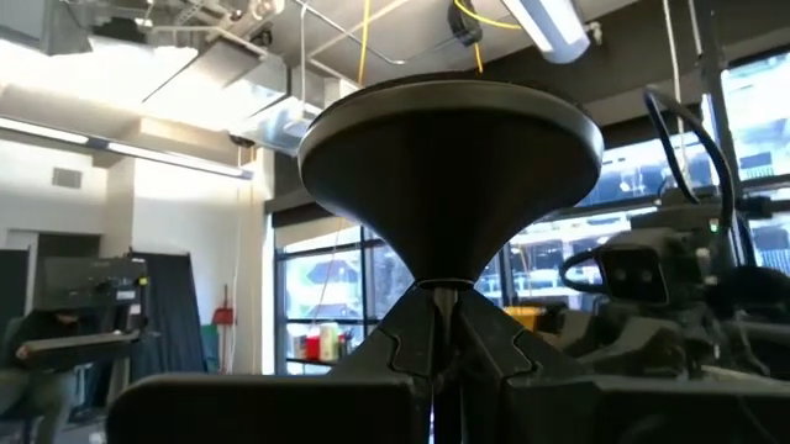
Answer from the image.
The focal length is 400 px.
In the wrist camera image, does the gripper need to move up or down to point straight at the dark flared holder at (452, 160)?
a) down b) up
b)
